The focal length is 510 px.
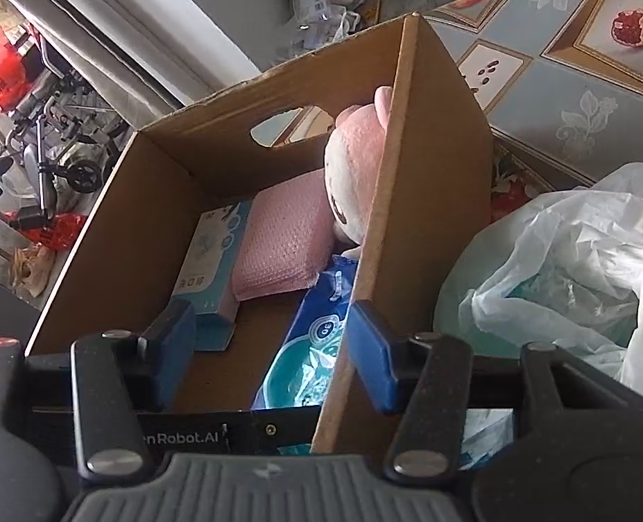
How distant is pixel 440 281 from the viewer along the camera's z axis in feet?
0.85

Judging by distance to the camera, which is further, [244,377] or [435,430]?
[244,377]

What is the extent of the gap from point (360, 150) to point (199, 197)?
0.816 ft

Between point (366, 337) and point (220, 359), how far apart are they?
1.025 ft

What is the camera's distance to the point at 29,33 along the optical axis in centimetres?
174.7

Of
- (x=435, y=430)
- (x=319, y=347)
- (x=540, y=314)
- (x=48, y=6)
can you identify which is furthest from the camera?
(x=48, y=6)

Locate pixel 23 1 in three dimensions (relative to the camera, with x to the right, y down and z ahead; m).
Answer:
(-0.930, -0.794, 1.282)

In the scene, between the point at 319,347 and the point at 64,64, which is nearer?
the point at 319,347

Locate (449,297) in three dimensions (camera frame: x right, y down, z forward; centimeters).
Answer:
(5.6, 1.7, 22.2)

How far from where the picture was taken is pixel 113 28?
4.716 ft

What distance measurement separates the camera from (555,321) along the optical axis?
0.574 feet

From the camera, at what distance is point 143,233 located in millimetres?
455

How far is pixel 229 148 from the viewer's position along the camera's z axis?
18.02 inches

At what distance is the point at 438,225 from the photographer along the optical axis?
0.876 feet

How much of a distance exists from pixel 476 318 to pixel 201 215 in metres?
0.37

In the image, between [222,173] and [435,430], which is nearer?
[435,430]

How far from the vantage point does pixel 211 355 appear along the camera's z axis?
0.41m

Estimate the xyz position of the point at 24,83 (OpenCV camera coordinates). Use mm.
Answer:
(-1223, -709, 1801)

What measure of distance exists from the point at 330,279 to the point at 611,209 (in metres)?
0.21

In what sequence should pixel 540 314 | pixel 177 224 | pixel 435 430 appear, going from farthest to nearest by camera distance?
pixel 177 224 → pixel 540 314 → pixel 435 430

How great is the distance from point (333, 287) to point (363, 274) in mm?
138

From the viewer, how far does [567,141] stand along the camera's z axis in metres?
0.33

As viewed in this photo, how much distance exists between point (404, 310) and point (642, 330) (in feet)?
0.35
